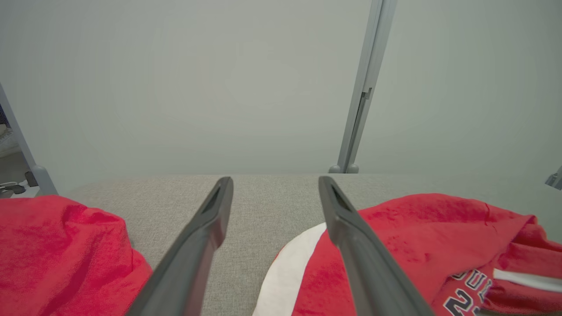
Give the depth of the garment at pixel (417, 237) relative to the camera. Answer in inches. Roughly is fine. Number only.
9

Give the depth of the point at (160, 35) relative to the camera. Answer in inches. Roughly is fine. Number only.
21

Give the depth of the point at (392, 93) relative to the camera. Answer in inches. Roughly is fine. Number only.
26

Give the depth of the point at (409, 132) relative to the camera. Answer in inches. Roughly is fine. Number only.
29

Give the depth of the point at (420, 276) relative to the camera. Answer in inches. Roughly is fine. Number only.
7

